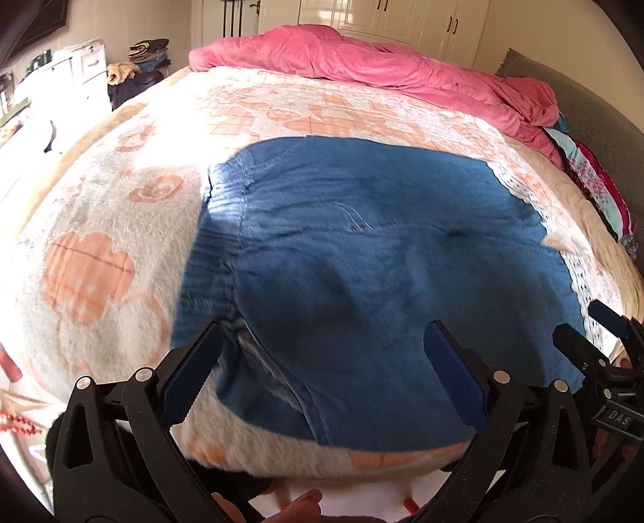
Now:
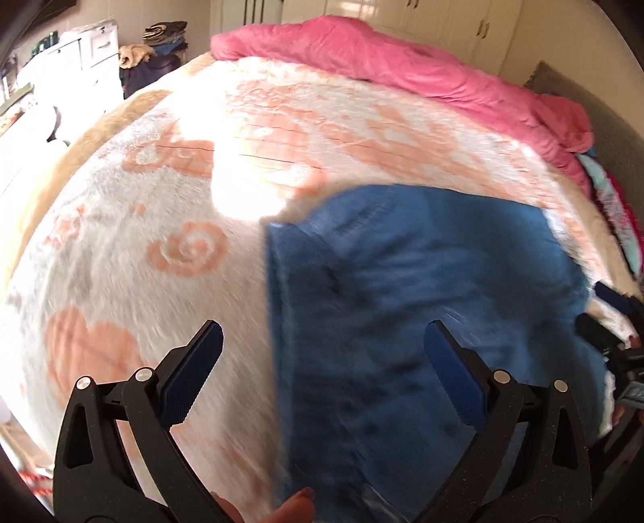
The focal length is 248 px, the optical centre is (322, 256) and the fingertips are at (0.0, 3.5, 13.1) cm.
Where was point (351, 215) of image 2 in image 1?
[268, 154]
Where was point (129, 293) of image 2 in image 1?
[112, 215]
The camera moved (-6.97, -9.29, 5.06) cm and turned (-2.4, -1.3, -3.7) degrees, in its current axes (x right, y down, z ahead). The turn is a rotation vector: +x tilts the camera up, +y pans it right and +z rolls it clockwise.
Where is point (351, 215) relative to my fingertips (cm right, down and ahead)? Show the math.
In image 1: (268, 154)
Lens distortion: too large to triangulate
Estimated depth ≈ 19.6 cm
Right of the camera = (x − centre x) × depth ÷ focal length = (351 − 322) × 19.6 ÷ 248 = 2.3 cm
Down from the camera = (y − centre y) × depth ÷ focal length = (215 − 256) × 19.6 ÷ 248 = -3.2 cm
Offset = (right, down, depth) − fingertips = (2.3, -3.2, 19.6) − (0.0, 3.5, 13.1) = (2.3, -6.7, 6.5) cm
Between the fingers? no
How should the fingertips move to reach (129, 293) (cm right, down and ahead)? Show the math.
In image 1: (112, 215)
Lens distortion: too large to triangulate
Estimated depth ≈ 14.4 cm
Right of the camera ≈ -14.6 cm
Down from the camera ≈ 2.8 cm
Offset = (right, down, depth) − fingertips = (-14.6, 2.8, 14.4) − (0.0, 3.5, 13.1) = (-14.6, -0.7, 1.3) cm
Between the fingers? no
